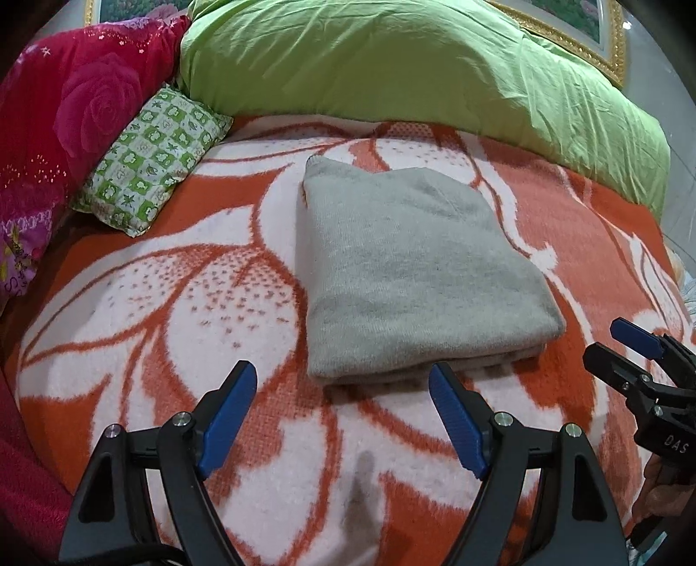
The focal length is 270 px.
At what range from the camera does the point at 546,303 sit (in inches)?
7.82

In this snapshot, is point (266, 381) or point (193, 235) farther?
point (193, 235)

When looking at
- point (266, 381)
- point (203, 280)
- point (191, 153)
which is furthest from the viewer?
point (191, 153)

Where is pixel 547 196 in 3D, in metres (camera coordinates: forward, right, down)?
(0.387, 0.397, -0.189)

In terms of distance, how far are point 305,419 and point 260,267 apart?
0.173 m

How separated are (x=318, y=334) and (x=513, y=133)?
1.816 feet

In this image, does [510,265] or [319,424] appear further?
[510,265]

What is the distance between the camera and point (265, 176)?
395 millimetres

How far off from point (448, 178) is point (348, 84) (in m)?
0.283

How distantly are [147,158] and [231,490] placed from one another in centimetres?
50.1

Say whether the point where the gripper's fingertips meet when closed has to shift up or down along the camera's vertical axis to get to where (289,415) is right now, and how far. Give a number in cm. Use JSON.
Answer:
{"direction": "down", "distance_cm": 5.4}

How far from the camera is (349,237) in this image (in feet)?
0.740

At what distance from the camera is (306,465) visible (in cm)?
15.5

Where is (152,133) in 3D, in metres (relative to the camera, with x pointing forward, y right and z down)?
(0.339, -0.355, -0.299)

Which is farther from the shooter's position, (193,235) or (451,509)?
(193,235)

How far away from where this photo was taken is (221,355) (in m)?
0.212

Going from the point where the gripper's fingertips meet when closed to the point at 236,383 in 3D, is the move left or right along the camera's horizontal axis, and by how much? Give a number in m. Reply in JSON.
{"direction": "left", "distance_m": 0.043}

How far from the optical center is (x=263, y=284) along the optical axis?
27.0cm

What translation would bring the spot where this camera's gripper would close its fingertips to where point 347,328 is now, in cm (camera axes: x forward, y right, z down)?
(4.9, 0.3, -1.1)

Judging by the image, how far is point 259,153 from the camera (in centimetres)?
43.7

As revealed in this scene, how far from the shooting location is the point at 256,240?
31.5cm

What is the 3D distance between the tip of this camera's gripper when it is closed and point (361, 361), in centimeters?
4.1

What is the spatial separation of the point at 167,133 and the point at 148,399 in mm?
470

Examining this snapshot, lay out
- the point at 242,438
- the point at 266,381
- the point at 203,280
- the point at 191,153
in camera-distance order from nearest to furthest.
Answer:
the point at 242,438, the point at 266,381, the point at 203,280, the point at 191,153

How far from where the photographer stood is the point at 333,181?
1.008ft

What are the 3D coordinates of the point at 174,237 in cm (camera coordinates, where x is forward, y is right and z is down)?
(32.2, -23.9, -7.9)

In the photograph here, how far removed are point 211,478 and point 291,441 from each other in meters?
0.068
